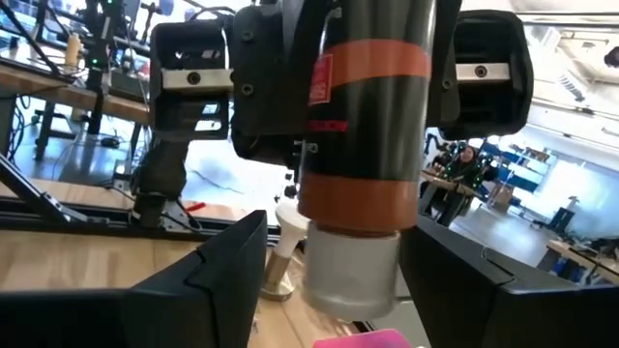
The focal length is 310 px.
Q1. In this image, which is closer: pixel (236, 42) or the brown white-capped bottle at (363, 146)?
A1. Going with the brown white-capped bottle at (363, 146).

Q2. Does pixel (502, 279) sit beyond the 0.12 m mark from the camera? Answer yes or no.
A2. No.

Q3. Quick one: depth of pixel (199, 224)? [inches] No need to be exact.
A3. About 27 in from the camera.

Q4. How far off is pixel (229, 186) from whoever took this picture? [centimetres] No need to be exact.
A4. Close to 315 cm.

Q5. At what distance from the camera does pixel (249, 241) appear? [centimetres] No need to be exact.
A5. Maybe 8 cm.

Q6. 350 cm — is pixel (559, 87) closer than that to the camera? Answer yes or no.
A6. No.

